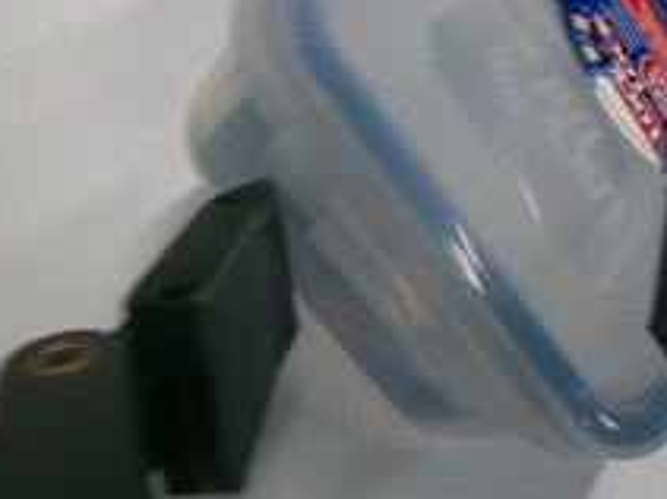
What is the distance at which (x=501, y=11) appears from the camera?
0.347ft

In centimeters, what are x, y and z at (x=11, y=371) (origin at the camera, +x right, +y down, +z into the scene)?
(-3.2, 1.2, 7.3)

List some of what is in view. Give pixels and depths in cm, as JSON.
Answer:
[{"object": "container", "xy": [504, 137], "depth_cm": 10.8}]

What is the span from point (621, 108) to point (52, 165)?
0.107 m

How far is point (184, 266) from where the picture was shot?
81mm

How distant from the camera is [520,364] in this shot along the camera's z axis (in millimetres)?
92

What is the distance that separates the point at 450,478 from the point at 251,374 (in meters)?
0.064

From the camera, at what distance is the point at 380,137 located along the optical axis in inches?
3.44

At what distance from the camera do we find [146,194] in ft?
0.460

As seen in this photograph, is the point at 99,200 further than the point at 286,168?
Yes

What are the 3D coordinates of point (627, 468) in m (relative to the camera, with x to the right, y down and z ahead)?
(0.066, 0.050, 0.147)

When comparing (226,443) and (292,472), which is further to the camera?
(292,472)

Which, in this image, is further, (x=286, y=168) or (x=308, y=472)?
(x=308, y=472)

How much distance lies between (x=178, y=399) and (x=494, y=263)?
0.042 meters

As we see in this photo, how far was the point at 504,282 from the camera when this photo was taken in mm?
88

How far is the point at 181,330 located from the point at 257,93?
0.114ft

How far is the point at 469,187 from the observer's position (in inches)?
3.85

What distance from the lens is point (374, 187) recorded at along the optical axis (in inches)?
3.49
